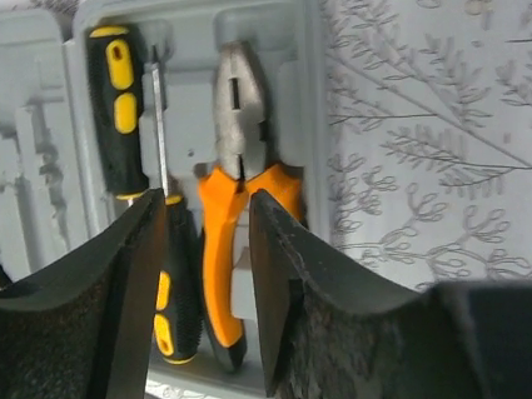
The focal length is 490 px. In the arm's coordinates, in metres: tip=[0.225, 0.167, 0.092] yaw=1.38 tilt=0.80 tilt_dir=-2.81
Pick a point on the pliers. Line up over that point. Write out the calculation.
Pliers: at (244, 170)
Spot straight below the gripper: (281, 152)
Gap right in the picture ≈ -0.016 m
Gap up in the picture ≈ -0.009 m
Picture right, in the arm's axes = (cos(yaw), sin(yaw)) = (cos(1.38), sin(1.38)) = (0.190, 0.982)
Picture up, in the arm's axes = (-sin(yaw), cos(yaw)) = (-0.982, 0.190)
Move = gap right * picture right + gap up * picture up = -0.016 * (0.190, 0.982) + (-0.009) * (-0.982, 0.190) = (0.006, -0.017) m
Target = tip + move = (0.225, 0.167) + (0.006, -0.017) = (0.231, 0.150) m
Distance to move = sqrt(0.006^2 + (-0.017)^2) = 0.018 m
Already lined up (within 0.02 m)? 0.018 < 0.02, so yes
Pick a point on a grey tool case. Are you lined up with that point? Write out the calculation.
Grey tool case: at (10, 179)
Spot straight below the gripper: (281, 152)
Gap right in the picture ≈ -0.168 m
Gap up in the picture ≈ -0.033 m
Picture right, in the arm's axes = (cos(yaw), sin(yaw)) = (cos(1.38), sin(1.38)) = (0.190, 0.982)
Picture up, in the arm's axes = (-sin(yaw), cos(yaw)) = (-0.982, 0.190)
Move = gap right * picture right + gap up * picture up = -0.168 * (0.190, 0.982) + (-0.033) * (-0.982, 0.190) = (0.000, -0.171) m
Target = tip + move = (0.225, 0.167) + (0.000, -0.171) = (0.225, -0.004) m
Distance to move = sqrt(0.000^2 + (-0.171)^2) = 0.171 m
Lined up (within 0.02 m)? 0.171 >= 0.02, so no
